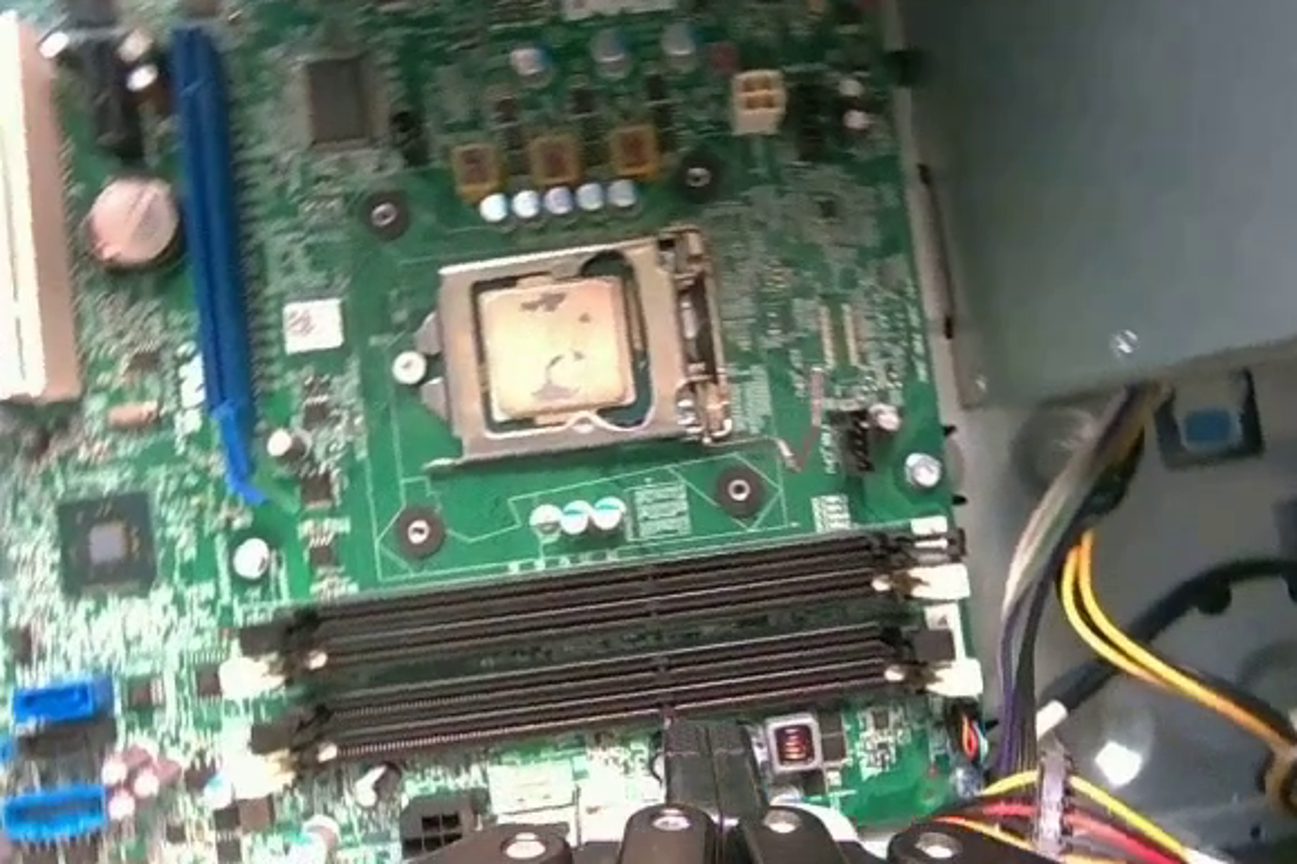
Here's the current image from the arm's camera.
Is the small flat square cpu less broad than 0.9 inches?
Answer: no
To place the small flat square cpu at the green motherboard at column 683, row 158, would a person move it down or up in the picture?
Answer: up
